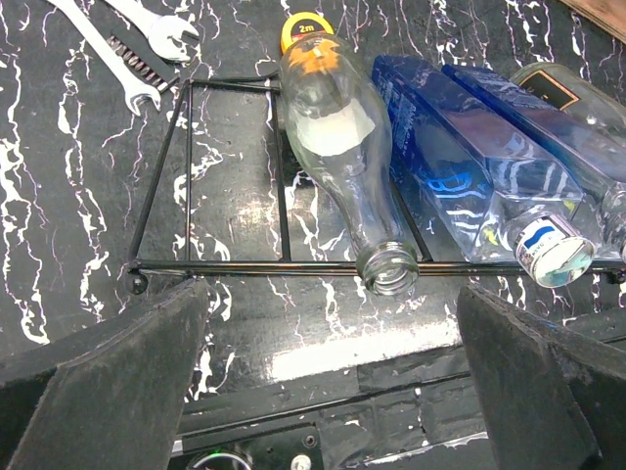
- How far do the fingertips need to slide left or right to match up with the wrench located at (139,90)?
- I'd say 194 mm to the left.
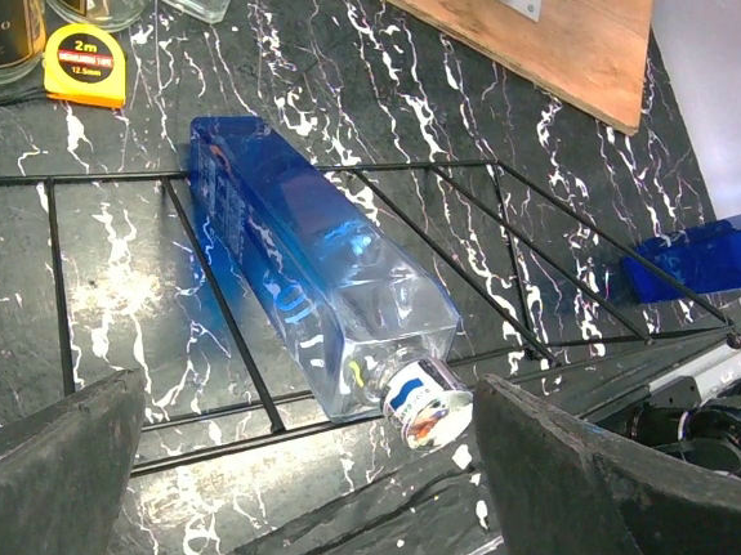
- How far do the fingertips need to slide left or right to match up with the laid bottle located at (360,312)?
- I'd say 22 mm to the right.
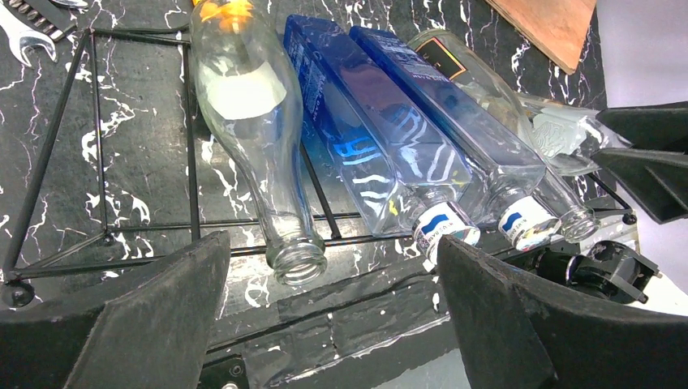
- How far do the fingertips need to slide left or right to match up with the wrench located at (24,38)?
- I'd say 280 mm to the left.
